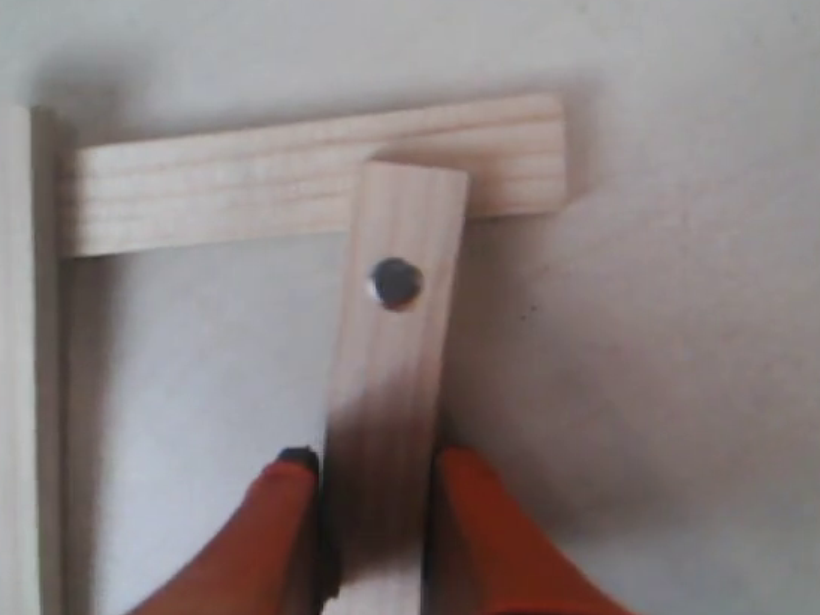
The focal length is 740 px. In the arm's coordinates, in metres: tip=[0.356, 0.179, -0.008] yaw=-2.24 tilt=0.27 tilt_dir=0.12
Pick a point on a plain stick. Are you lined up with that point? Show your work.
Plain stick: pixel (205, 189)
Going straight down, the gripper lands at: (379, 502)
Error right in the image: about -0.030 m
Error up in the image: about 0.049 m
Image right, in the arm's axes = (cos(yaw), sin(yaw)) = (cos(-2.24), sin(-2.24)) = (-0.620, -0.784)
Image up, in the arm's axes = (-sin(yaw), cos(yaw)) = (0.784, -0.620)
Move = error right * image right + error up * image up = -0.030 * (-0.620, -0.784) + 0.049 * (0.784, -0.620) = (0.057, -0.007) m
Target = tip + move = (0.356, 0.179) + (0.057, -0.007) = (0.413, 0.172) m
Length of the move = sqrt(0.057^2 + (-0.007)^2) = 0.057 m
Lined up (within 0.02 m)? 0.057 >= 0.02, so no
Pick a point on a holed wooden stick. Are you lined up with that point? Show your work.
Holed wooden stick: pixel (394, 350)
Going straight down, the gripper lands at: (379, 502)
Error right in the image: about 0.002 m
Error up in the image: about 0.027 m
Image right, in the arm's axes = (cos(yaw), sin(yaw)) = (cos(-2.24), sin(-2.24)) = (-0.620, -0.784)
Image up, in the arm's axes = (-sin(yaw), cos(yaw)) = (0.784, -0.620)
Move = error right * image right + error up * image up = 0.002 * (-0.620, -0.784) + 0.027 * (0.784, -0.620) = (0.020, -0.018) m
Target = tip + move = (0.356, 0.179) + (0.020, -0.018) = (0.376, 0.161) m
Length of the move = sqrt(0.020^2 + (-0.018)^2) = 0.027 m
Lined up (within 0.02 m)? 0.027 >= 0.02, so no
